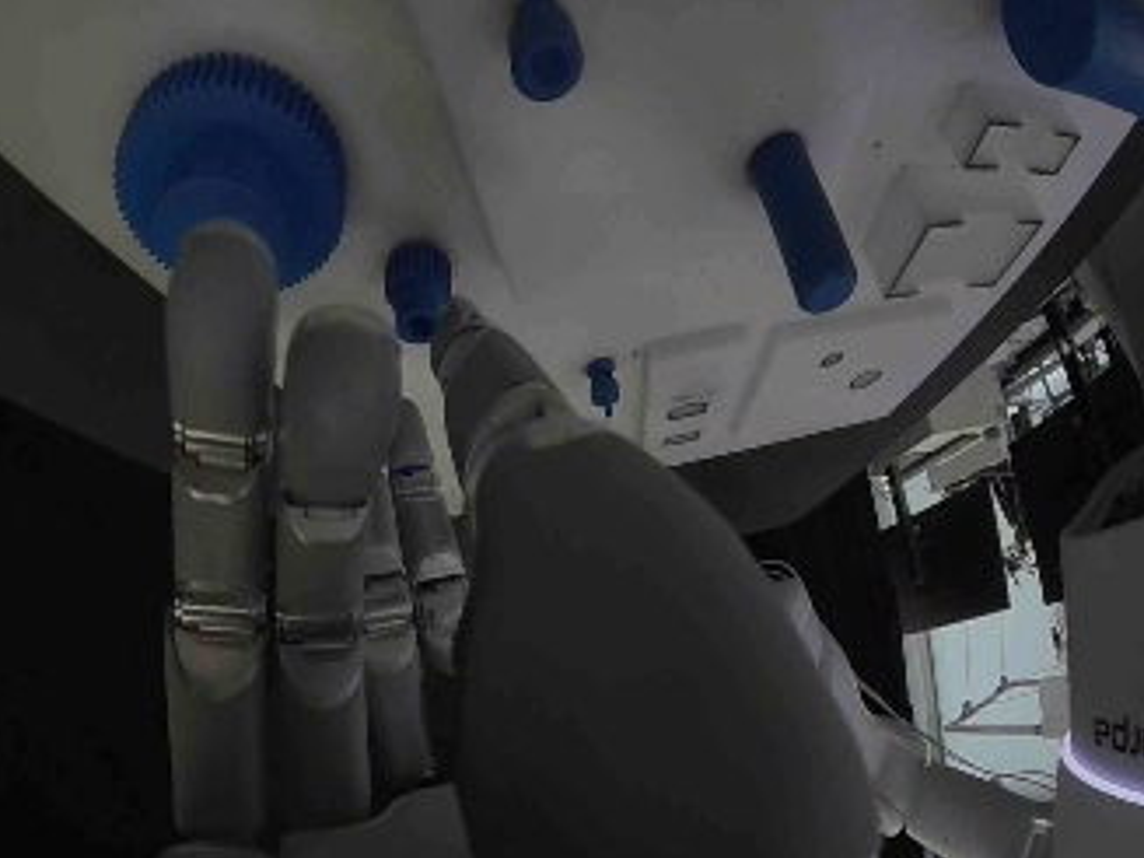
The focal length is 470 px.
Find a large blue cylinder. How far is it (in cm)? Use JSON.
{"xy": [809, 236], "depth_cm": 9.2}
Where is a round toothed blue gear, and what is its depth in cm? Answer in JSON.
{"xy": [218, 134], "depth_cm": 8.0}
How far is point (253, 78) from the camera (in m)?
0.077
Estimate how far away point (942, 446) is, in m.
1.270
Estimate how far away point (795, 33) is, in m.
0.073
